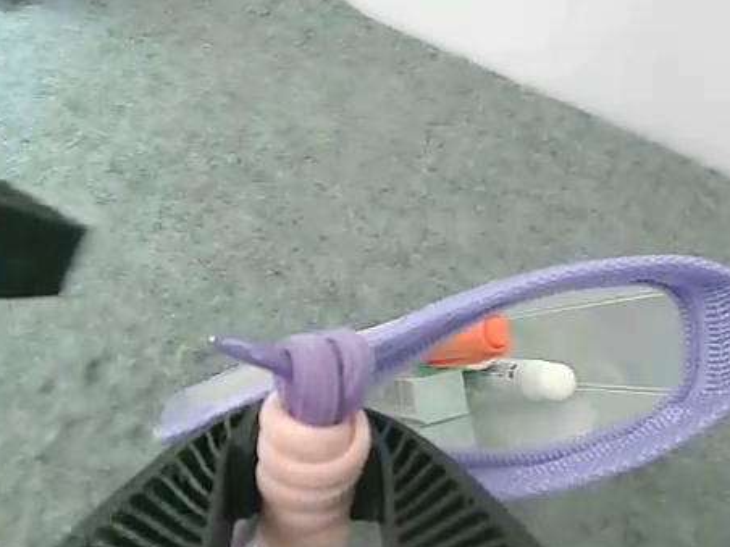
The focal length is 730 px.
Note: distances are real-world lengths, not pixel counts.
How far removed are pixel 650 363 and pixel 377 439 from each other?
0.889 ft

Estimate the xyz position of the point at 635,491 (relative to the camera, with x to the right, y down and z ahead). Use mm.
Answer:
(120, 97, 324)

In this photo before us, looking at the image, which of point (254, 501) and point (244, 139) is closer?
point (254, 501)

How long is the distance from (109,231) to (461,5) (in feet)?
0.874

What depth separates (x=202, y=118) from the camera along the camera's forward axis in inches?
17.30

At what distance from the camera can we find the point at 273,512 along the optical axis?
10.9cm

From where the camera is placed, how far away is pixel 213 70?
467 millimetres

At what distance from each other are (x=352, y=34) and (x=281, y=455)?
439mm

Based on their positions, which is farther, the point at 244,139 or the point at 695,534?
the point at 244,139

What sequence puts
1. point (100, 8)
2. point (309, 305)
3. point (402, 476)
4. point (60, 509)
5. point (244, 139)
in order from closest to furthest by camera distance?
point (402, 476) → point (60, 509) → point (309, 305) → point (244, 139) → point (100, 8)

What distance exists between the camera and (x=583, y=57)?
45.6 cm

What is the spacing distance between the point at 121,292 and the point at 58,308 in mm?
30

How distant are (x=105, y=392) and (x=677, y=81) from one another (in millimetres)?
360

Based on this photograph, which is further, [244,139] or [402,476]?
[244,139]

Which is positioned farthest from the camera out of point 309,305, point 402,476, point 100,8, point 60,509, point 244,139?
point 100,8

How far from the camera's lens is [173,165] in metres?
0.415

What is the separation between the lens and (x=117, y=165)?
0.411 meters

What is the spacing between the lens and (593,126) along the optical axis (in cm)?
46.8

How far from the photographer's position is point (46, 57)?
462mm

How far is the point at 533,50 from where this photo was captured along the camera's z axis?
1.548 ft

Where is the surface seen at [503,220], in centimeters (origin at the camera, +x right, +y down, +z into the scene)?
(7.8, -3.0, 41.4)

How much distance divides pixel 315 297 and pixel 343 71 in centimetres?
18.1

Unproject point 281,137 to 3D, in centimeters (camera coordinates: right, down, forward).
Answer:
(-5.0, -8.1, 43.7)
